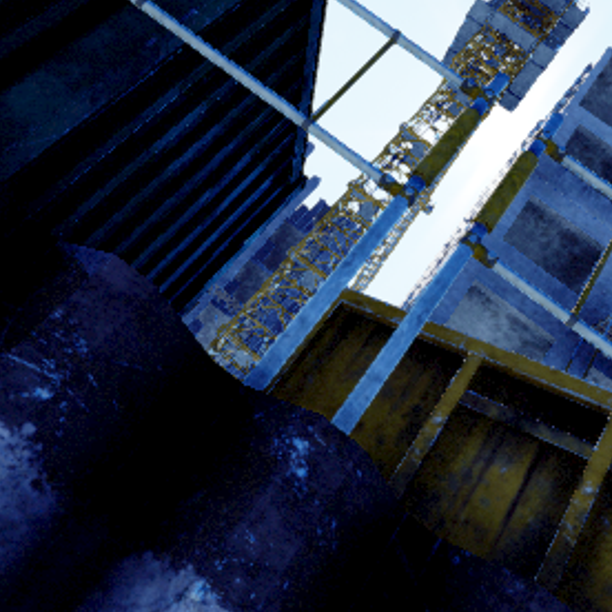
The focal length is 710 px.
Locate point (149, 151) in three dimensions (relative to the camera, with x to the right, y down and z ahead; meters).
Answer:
(-0.75, -0.76, 3.46)

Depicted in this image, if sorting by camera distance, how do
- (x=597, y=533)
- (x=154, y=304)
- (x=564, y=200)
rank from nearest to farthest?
1. (x=154, y=304)
2. (x=597, y=533)
3. (x=564, y=200)

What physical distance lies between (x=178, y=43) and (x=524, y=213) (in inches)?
879

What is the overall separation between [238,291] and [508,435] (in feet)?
157

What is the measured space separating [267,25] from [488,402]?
7.71 ft

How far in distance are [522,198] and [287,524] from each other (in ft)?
73.0

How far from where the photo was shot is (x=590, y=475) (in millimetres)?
3359

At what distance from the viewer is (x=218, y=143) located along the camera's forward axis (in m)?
4.09

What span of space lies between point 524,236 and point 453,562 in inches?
963

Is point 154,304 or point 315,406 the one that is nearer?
point 154,304

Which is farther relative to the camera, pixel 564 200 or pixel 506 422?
pixel 564 200

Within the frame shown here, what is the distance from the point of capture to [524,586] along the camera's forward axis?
1.33 m

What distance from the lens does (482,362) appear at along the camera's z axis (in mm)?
3903

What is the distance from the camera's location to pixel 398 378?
13.2ft

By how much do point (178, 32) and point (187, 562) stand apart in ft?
4.86

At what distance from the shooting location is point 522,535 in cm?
332

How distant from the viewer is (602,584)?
3114 mm

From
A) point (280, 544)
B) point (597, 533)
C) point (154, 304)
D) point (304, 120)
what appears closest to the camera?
point (280, 544)

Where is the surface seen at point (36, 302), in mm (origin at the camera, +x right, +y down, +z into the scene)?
(-506, -12, 1378)

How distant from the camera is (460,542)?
3.37 metres

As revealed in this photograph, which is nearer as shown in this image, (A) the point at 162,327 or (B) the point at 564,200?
(A) the point at 162,327

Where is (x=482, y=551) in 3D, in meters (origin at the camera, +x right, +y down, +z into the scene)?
(0.82, 1.11, 3.32)

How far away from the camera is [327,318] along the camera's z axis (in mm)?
4323
